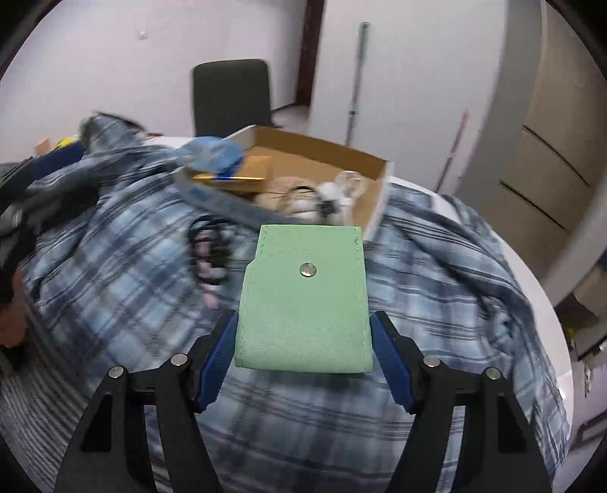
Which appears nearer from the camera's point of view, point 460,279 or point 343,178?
point 460,279

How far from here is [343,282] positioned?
130 millimetres

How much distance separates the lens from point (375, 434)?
0.12 m

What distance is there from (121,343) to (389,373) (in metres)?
0.20

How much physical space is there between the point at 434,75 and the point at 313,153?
1069mm

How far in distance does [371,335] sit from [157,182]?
32.7 cm

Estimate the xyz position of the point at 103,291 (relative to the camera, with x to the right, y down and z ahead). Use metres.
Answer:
(-0.196, 0.037, 0.165)

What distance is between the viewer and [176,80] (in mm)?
1359

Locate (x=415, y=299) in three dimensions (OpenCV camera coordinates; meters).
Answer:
(0.112, 0.046, 0.208)

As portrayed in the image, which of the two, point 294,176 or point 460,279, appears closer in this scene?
point 460,279

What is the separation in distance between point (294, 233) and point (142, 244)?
0.588 feet

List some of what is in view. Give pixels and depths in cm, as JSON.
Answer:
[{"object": "green snap pouch", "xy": [303, 299], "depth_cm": 12.3}, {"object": "open cardboard box", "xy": [322, 149], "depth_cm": 33.8}, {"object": "plaid shirt", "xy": [436, 288], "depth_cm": 22.1}]

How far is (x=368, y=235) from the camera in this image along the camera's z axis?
20.1 cm

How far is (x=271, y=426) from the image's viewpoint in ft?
0.41

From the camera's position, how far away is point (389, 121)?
1.06m

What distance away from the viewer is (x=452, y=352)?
0.16m

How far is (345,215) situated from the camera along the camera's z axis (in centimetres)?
25.1

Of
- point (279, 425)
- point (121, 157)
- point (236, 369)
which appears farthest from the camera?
point (121, 157)
